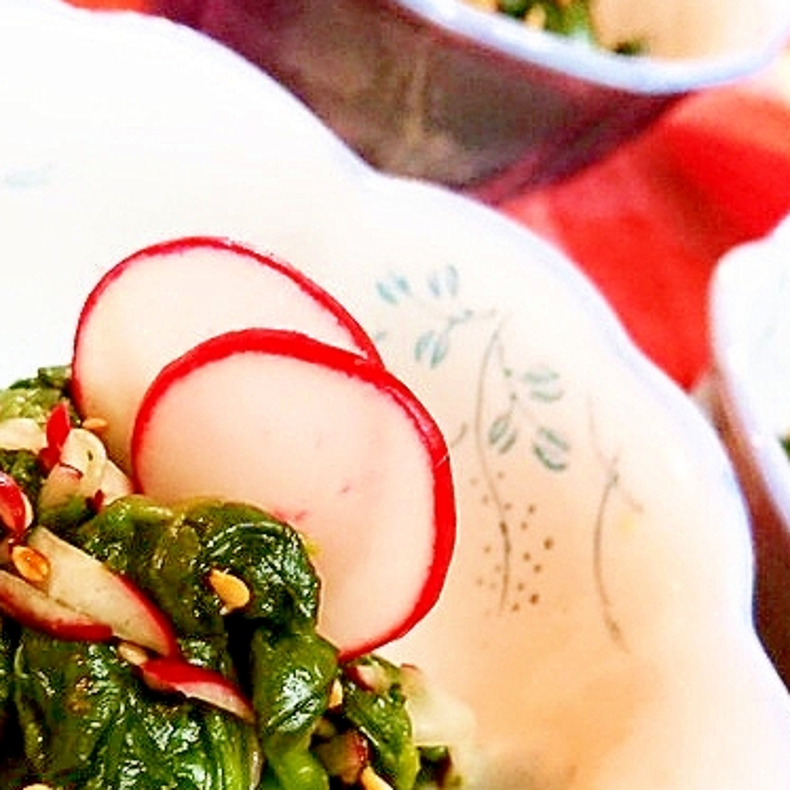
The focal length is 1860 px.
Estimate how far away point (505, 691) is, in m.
0.162
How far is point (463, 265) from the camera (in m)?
0.166
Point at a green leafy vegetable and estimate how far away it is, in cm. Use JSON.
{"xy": [26, 731], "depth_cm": 13.4}
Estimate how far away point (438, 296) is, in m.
0.167
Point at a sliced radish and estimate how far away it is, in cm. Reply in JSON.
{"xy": [313, 465], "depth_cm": 14.1}
